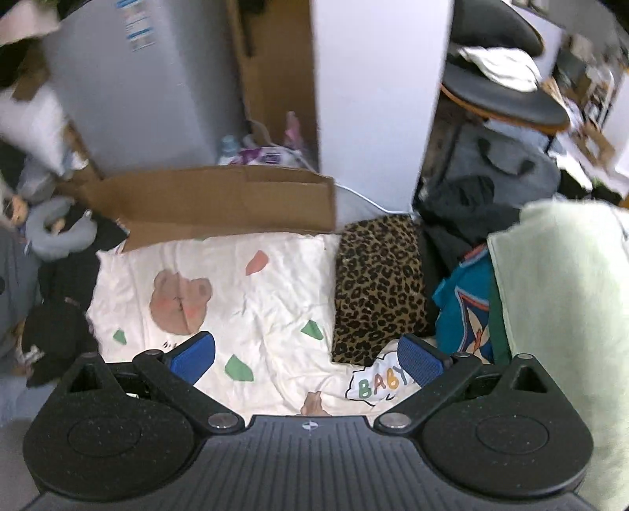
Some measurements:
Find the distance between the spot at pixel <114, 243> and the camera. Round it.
0.85 m
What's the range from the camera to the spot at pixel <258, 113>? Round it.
0.86 m
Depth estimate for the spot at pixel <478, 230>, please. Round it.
0.67 m
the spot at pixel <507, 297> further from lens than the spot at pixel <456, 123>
no
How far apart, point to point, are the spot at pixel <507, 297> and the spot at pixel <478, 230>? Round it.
0.38 m
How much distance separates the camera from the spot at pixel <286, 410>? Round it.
0.57 m
